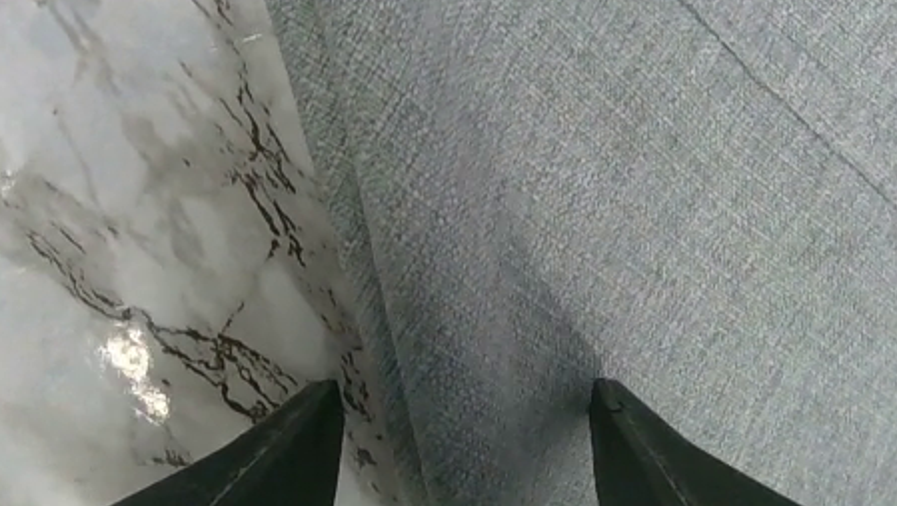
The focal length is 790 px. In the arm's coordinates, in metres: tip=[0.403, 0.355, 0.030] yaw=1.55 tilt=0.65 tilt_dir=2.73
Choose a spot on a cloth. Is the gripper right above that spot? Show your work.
Cloth: at (722, 111)
Going straight down, the gripper lands at: (462, 397)
Error right in the image ≈ 0.053 m
Error up in the image ≈ 0.051 m
Image right, in the arm's axes = (cos(yaw), sin(yaw)) = (cos(1.55), sin(1.55)) = (0.021, 1.000)
Image up, in the arm's axes = (-sin(yaw), cos(yaw)) = (-1.000, 0.021)
Move = error right × image right + error up × image up = 0.053 × (0.021, 1.000) + 0.051 × (-1.000, 0.021) = (-0.050, 0.054) m
New position = tip + move = (0.403, 0.355) + (-0.050, 0.054) = (0.353, 0.409) m
Distance to move = √((-0.050)² + 0.054²) = 0.074 m
Lined up (within 0.02 m)? 0.074 ≥ 0.02, so no
